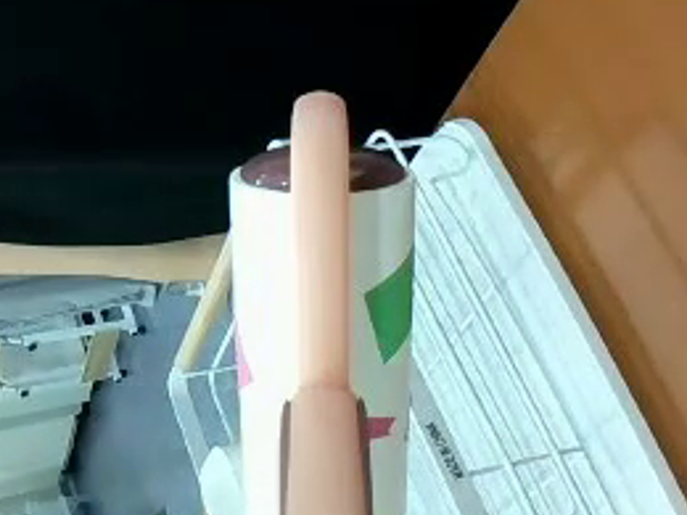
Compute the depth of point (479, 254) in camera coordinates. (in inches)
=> Around 23.2 in
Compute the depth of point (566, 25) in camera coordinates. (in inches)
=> Around 20.8 in
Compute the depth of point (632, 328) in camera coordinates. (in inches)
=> Around 20.2 in
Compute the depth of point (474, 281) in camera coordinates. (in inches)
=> Around 23.6 in
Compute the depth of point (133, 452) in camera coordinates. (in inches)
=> Around 186.7 in
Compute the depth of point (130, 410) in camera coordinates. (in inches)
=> Around 186.0 in
